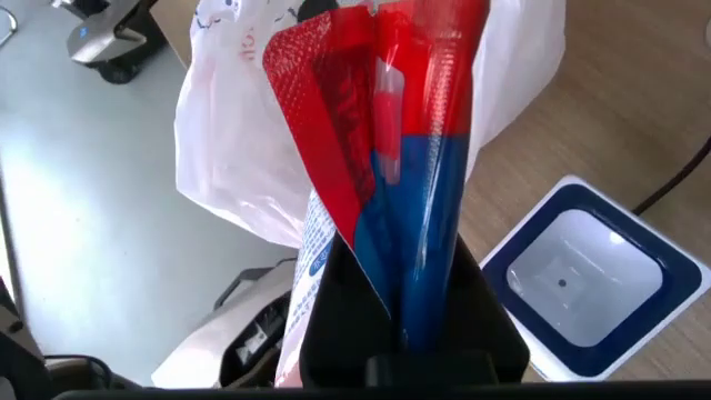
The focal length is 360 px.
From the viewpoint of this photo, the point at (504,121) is 30.7cm away.
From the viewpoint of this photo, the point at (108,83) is 176.2cm away.
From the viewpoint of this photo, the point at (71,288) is 144.4cm away.
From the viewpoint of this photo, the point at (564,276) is 22.0cm away.
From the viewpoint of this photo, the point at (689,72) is 28.7cm away.
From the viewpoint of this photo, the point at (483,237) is 30.1cm away.
